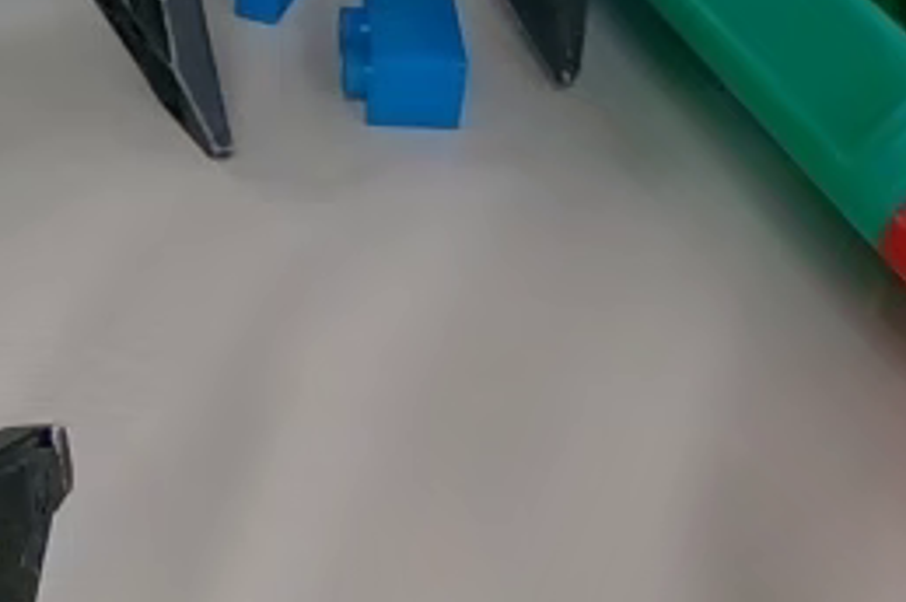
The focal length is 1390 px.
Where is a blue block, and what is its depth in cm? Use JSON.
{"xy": [404, 47], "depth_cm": 27.0}
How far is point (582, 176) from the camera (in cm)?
27.0
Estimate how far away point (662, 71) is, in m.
0.30
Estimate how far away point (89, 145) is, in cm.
26.3
